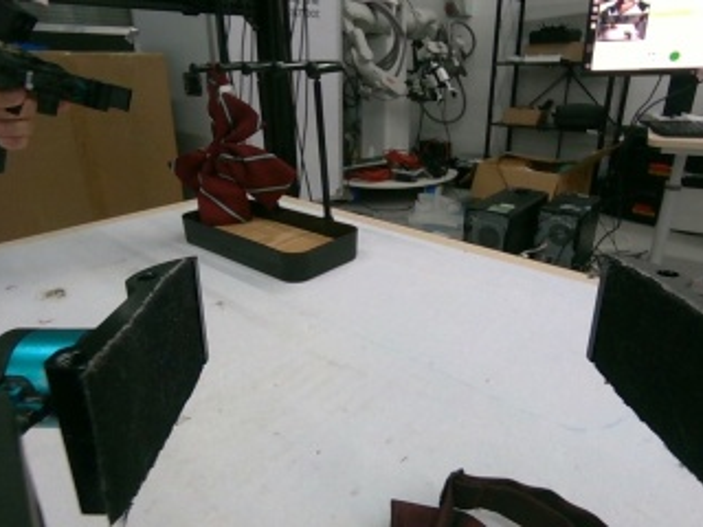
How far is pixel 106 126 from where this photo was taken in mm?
1721

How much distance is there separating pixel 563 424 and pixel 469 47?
341.8 cm

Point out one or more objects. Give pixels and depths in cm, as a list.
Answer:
- rack [321,135]: 49.4 cm
- fabric [495,506]: 20.0 cm

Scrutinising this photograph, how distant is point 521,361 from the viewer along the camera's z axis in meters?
0.322

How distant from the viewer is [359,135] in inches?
130.00

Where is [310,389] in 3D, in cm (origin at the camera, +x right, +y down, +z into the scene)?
(-2.5, 7.8, 29.6)

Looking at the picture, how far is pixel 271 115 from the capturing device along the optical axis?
142.8cm

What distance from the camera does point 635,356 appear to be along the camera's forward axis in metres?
0.087

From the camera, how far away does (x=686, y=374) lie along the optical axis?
0.074 metres

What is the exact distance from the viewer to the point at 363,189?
3.143 m

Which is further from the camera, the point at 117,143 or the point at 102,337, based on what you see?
the point at 117,143

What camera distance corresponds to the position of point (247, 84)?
1406 millimetres

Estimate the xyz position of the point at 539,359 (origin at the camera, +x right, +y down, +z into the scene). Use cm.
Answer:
(12.7, 6.5, 32.3)

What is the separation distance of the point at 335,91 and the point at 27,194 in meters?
1.492

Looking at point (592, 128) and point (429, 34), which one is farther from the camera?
point (429, 34)

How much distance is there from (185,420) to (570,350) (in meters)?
0.257

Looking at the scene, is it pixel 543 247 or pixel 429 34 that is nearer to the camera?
pixel 543 247

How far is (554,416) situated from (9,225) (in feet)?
6.018
